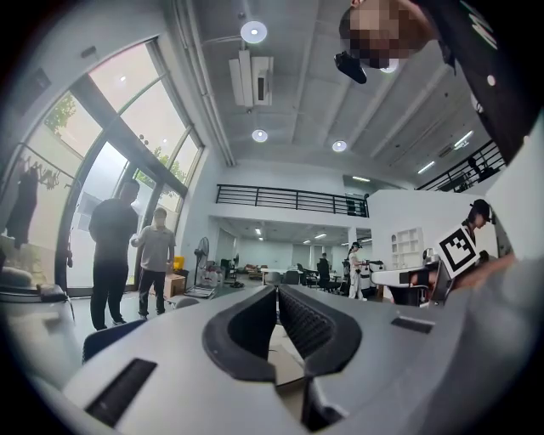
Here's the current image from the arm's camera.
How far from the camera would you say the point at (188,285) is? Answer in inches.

104.2

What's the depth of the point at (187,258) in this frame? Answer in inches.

119.3

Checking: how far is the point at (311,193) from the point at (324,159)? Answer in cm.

190.7

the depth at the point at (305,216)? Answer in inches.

168.5

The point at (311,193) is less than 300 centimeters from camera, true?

no

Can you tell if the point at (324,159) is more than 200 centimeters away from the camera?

yes

